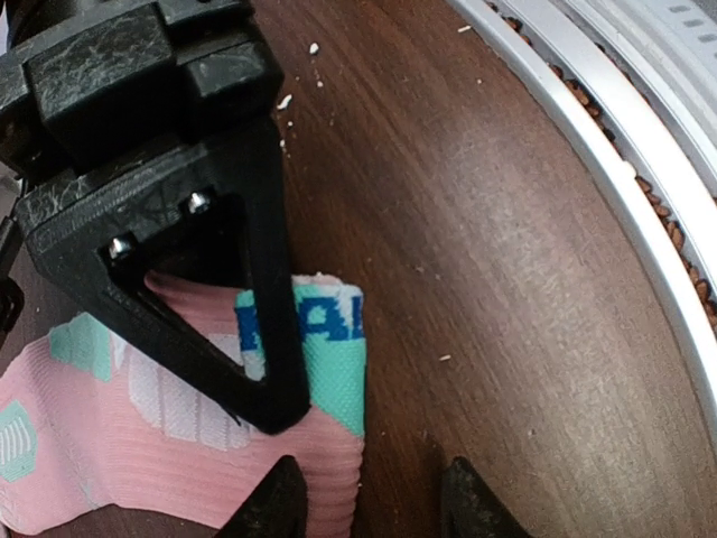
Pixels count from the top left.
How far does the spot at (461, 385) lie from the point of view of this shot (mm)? 109 mm
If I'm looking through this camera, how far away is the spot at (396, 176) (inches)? 5.1 in
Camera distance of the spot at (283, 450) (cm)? 10.5 cm
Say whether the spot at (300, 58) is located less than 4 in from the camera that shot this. No
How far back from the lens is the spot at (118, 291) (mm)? 71 mm
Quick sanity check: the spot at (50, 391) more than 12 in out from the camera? No
